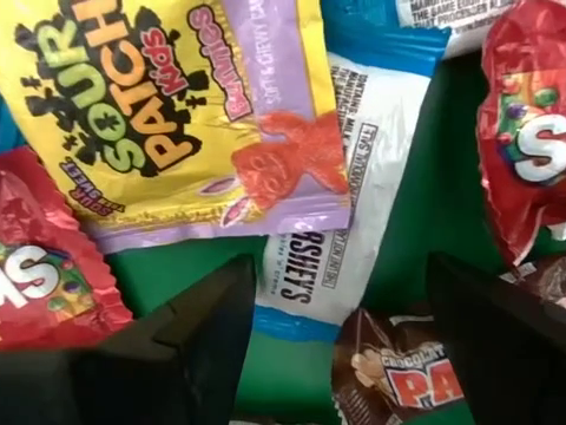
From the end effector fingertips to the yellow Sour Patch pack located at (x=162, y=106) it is 6.4 centimetres.
